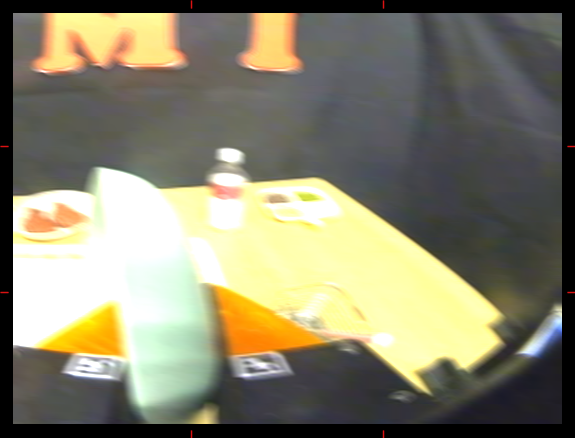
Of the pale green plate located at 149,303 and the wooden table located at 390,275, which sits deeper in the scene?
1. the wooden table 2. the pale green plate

1

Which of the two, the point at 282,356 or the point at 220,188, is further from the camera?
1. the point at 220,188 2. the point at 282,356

1

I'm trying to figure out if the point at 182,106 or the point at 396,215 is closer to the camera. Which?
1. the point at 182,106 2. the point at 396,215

1

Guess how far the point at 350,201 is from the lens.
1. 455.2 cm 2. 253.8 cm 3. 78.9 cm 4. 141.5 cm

3

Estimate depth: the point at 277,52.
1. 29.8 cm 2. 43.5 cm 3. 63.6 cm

3

